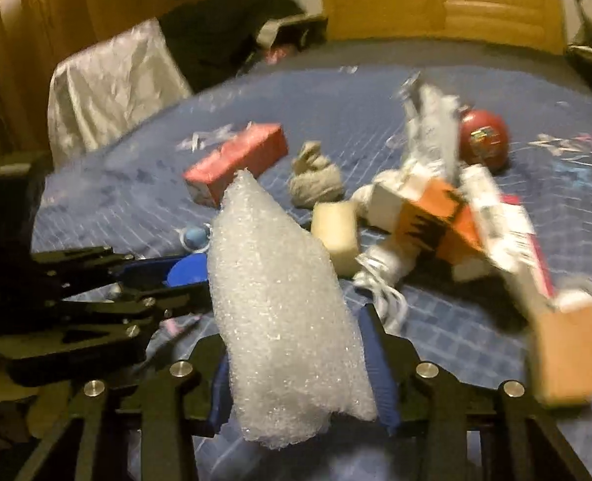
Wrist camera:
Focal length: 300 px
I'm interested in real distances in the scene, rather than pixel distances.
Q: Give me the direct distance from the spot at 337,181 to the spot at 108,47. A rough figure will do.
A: About 149 cm.
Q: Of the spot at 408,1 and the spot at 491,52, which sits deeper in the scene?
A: The spot at 408,1.
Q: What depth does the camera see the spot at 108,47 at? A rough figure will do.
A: About 102 cm.
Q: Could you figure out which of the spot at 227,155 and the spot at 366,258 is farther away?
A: The spot at 227,155.
